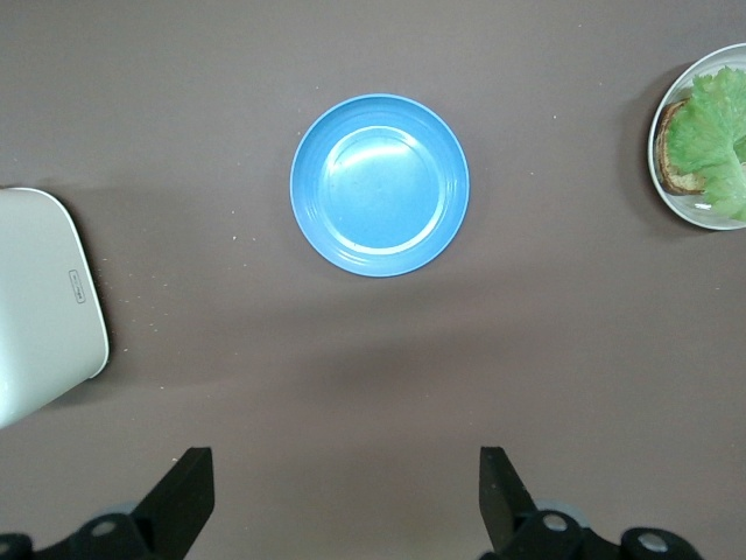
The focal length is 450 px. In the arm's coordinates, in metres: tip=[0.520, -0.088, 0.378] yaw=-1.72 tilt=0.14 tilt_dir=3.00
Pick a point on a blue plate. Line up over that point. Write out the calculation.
Blue plate: at (379, 175)
Going straight down, the gripper lands at: (367, 266)
Error right in the image: about 0.015 m
Error up in the image: about 0.102 m
Image right, in the arm's axes = (cos(yaw), sin(yaw)) = (cos(-1.72), sin(-1.72)) = (-0.149, -0.989)
Image up, in the arm's axes = (-sin(yaw), cos(yaw)) = (0.989, -0.149)
Move = error right * image right + error up * image up = 0.015 * (-0.149, -0.989) + 0.102 * (0.989, -0.149) = (0.099, -0.030) m
Target = tip + move = (0.520, -0.088) + (0.099, -0.030) = (0.619, -0.118) m
Length of the move = sqrt(0.099^2 + (-0.030)^2) = 0.103 m
Lined up before moving (within 0.02 m)? 0.103 >= 0.02, so no
